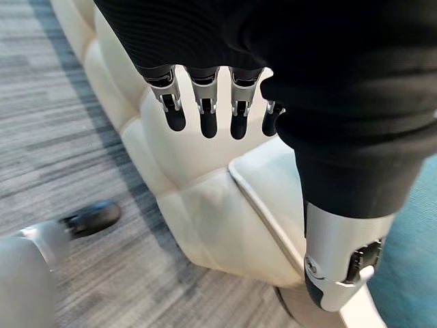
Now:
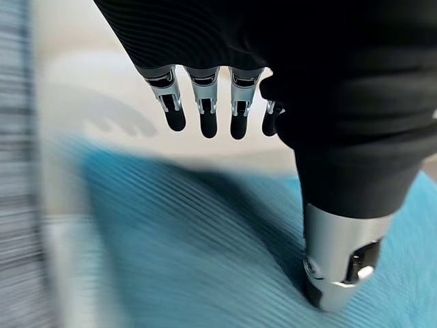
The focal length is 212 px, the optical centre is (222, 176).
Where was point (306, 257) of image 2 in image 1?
on the gripper
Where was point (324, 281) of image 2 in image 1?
on the gripper
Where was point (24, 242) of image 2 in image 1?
[140, 222]
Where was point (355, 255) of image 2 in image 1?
on the gripper
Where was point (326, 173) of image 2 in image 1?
on the gripper
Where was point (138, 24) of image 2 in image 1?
on the gripper
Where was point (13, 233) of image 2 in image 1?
[131, 218]
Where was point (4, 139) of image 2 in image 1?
[99, 156]
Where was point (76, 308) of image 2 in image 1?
[237, 207]
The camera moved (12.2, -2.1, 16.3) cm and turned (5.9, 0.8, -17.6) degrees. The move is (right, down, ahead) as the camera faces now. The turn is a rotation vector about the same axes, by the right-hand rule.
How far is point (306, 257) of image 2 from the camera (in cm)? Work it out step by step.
In image 1: it moves with the camera, so can't triangulate
Depth by eye ≈ 8.9 cm
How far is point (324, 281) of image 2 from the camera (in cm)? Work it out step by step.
In image 1: it moves with the camera, so can't triangulate
Depth by eye ≈ 8.9 cm
